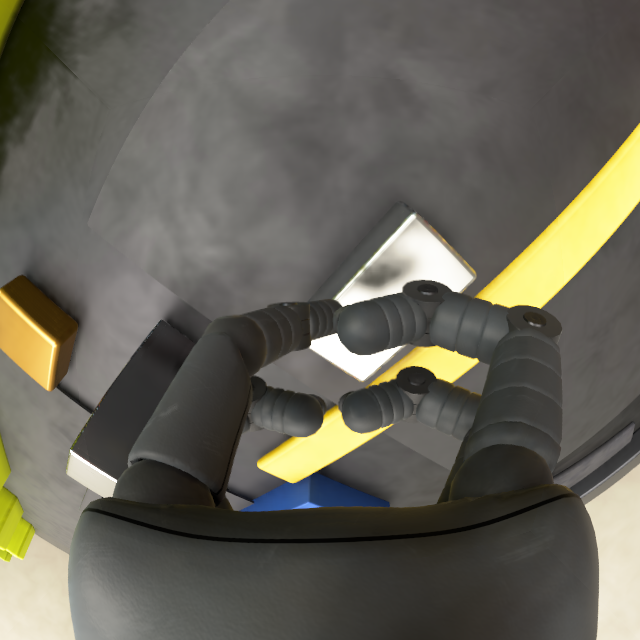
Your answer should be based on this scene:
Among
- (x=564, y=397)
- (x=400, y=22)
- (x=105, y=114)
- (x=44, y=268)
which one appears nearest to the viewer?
(x=400, y=22)

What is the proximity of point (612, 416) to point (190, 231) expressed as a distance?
49.5 cm

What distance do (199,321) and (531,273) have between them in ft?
0.742

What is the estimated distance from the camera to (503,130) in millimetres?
130

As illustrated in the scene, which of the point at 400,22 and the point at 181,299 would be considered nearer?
the point at 400,22

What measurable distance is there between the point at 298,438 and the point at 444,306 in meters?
0.206

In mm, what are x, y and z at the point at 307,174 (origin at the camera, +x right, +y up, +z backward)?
(-6, 75, -150)

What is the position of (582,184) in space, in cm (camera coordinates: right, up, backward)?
(17.1, 8.8, -13.9)

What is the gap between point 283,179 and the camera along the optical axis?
0.151 meters

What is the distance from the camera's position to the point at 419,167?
0.146 m

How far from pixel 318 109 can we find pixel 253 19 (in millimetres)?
64

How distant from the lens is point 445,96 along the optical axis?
4.89 inches

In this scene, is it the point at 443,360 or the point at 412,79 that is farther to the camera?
the point at 443,360

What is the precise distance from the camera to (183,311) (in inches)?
7.94

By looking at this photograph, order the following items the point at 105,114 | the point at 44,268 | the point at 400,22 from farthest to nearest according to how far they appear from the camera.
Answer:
the point at 44,268 → the point at 105,114 → the point at 400,22

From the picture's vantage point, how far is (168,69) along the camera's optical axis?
0.397ft

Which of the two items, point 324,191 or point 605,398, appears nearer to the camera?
point 324,191

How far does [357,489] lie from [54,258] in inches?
14.73

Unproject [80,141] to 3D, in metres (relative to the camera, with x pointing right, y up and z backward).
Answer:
(-0.156, 0.116, -0.137)

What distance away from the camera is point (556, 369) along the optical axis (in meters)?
0.056

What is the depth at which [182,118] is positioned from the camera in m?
0.131

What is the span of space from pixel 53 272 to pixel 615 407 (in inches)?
23.80

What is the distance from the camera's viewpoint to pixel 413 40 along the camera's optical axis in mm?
109
